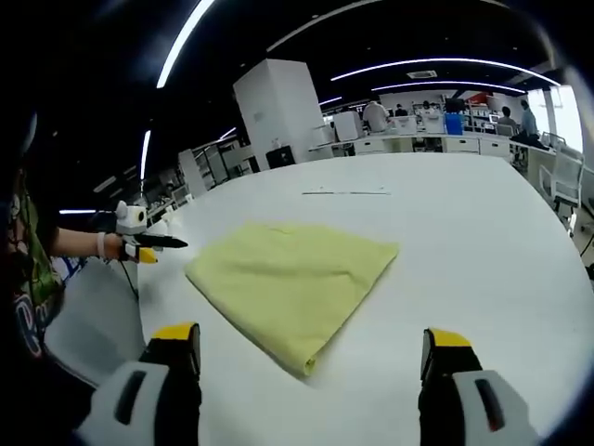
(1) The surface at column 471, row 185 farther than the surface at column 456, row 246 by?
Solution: 14.4cm
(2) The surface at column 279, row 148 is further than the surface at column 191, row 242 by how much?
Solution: 222.7cm
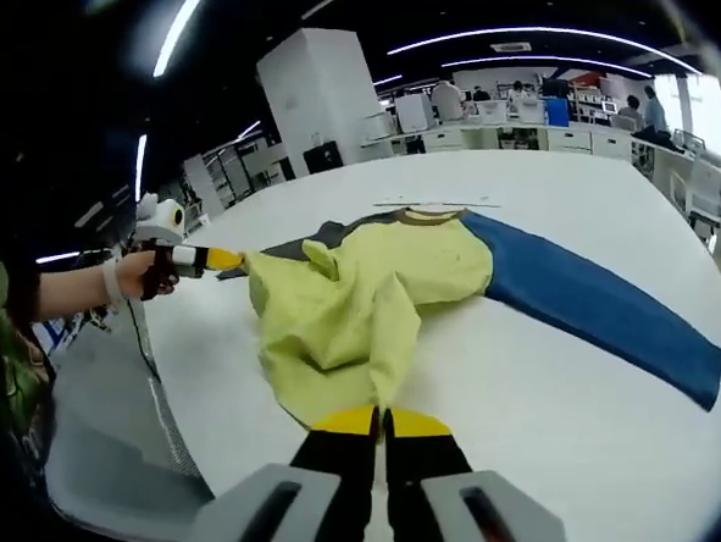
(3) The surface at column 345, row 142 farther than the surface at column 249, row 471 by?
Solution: 251.0cm
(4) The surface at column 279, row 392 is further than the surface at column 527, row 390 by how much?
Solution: 7.0cm
